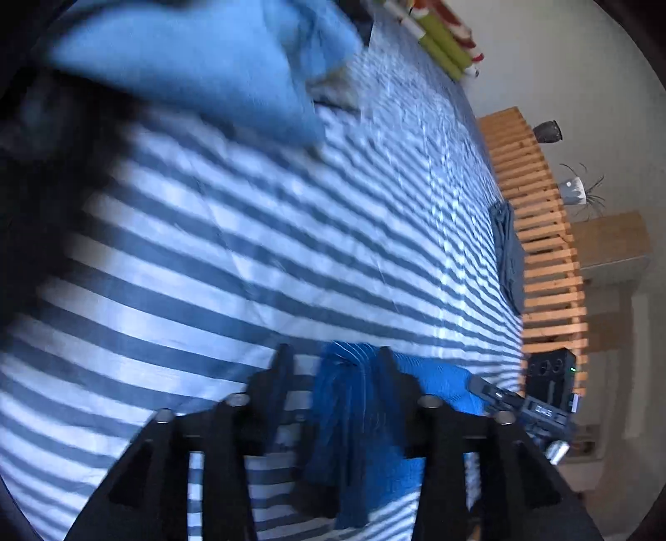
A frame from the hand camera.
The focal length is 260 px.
Please determine how far apart the surface at <258, 146> and the surface at <465, 286> are. Round it. Reply in plain English.
Answer: They're about 31 centimeters apart.
How far is the striped quilt at <249, 258> from where the picture was taken? Round it. Reply in plain English.
Answer: Roughly 13 centimeters from the viewpoint.
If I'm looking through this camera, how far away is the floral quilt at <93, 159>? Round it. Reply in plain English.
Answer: This photo doesn't show any floral quilt.
the depth at the surface at <262, 101>? Round it. Reply in plain English.
Answer: Close to 10 centimeters.
